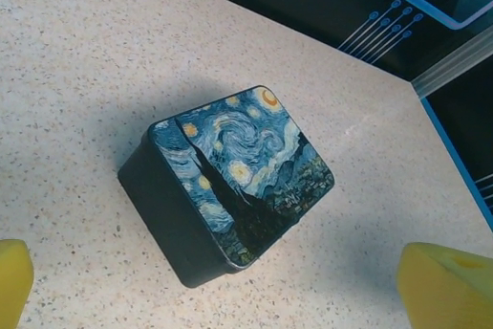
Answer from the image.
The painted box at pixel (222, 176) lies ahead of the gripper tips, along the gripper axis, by 181 mm.
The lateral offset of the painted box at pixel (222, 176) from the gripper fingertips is 7 mm to the right.
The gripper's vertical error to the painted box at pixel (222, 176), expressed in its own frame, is 101 mm down.
